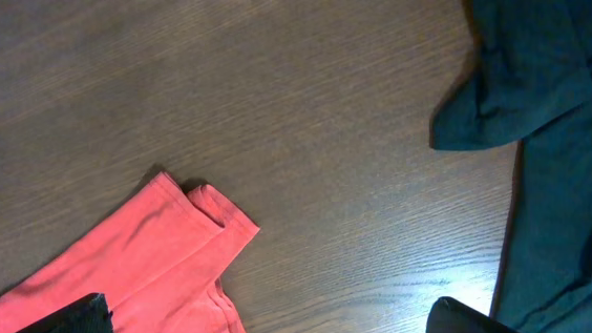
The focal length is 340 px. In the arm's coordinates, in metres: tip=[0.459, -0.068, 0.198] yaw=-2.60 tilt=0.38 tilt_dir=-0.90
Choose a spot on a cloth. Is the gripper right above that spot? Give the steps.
Cloth: pixel (151, 258)
Spot straight below the gripper: (282, 215)
Gap right in the image ≈ -0.119 m
Gap up in the image ≈ -0.041 m
Image right, in the arm's axes = (cos(yaw), sin(yaw)) = (cos(-2.60), sin(-2.60)) = (-0.857, -0.516)
Image up, in the arm's axes = (-sin(yaw), cos(yaw)) = (0.516, -0.857)
Move = gap right × image right + gap up × image up = -0.119 × (-0.857, -0.516) + (-0.041) × (0.516, -0.857) = (0.081, 0.097) m
Goal = tip + move = (0.459, -0.068) + (0.081, 0.097) = (0.540, 0.029) m
Length of the move = √(0.081² + 0.097²) = 0.126 m
Lined up (within 0.02 m)? 0.126 ≥ 0.02, so no
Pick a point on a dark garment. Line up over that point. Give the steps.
Dark garment: pixel (531, 99)
Spot straight below the gripper: (282, 215)
Gap right in the image ≈ 0.196 m
Gap up in the image ≈ 0.097 m
Image right, in the arm's axes = (cos(yaw), sin(yaw)) = (cos(-2.60), sin(-2.60)) = (-0.857, -0.516)
Image up, in the arm's axes = (-sin(yaw), cos(yaw)) = (0.516, -0.857)
Move = gap right × image right + gap up × image up = 0.196 × (-0.857, -0.516) + 0.097 × (0.516, -0.857) = (-0.118, -0.184) m
Goal = tip + move = (0.459, -0.068) + (-0.118, -0.184) = (0.341, -0.252) m
Length of the move = √((-0.118)² + (-0.184)²) = 0.219 m
Already lined up (within 0.02 m)? 0.219 ≥ 0.02, so no
